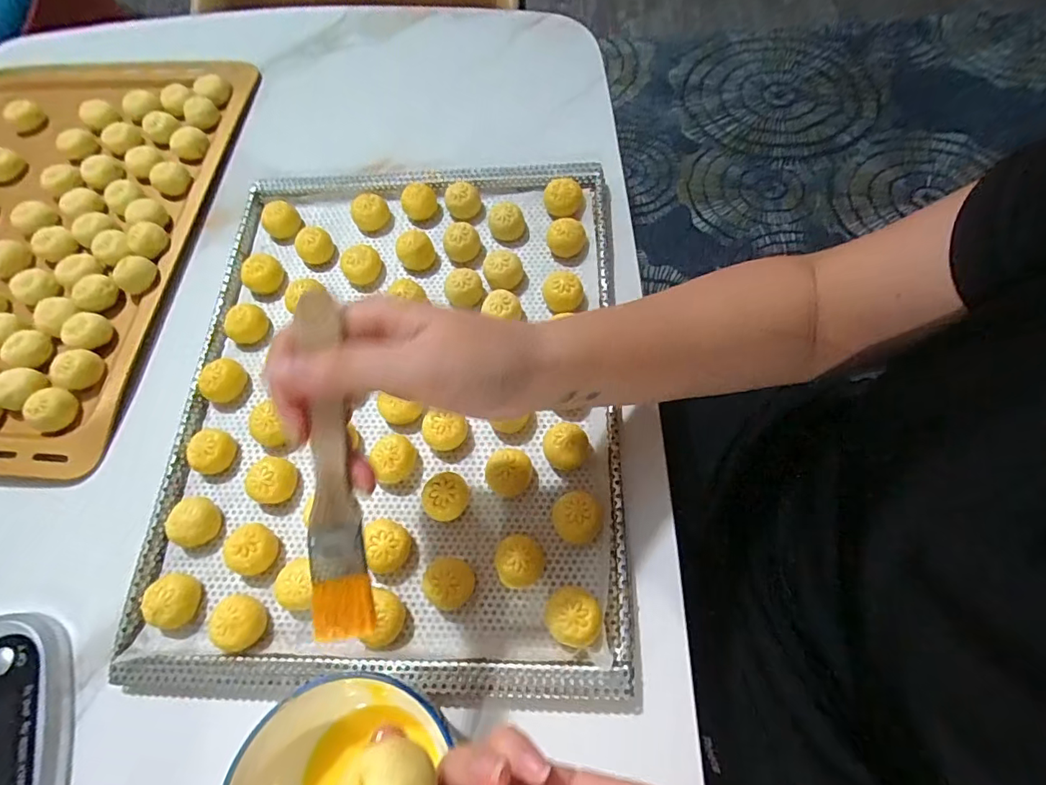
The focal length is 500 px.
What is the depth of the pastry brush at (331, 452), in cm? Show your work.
Edges: (322, 289), (346, 638)
True size across the line of sight: about 14.2 cm
Size in pixels = sqrt((346 - 322)^2 + (638 - 289)^2) = 350 px
Depth = focal length * true size / size in pixels = 500 * 14.2 / 350 = 20.3 cm
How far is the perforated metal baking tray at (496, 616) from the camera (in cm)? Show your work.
Edges: (441, 170), (441, 700)
True size across the line of sight: about 38.5 cm
Size in pixels = 700 - 170 = 530 px
Depth = focal length * true size / size in pixels = 500 * 38.5 / 530 = 36.3 cm
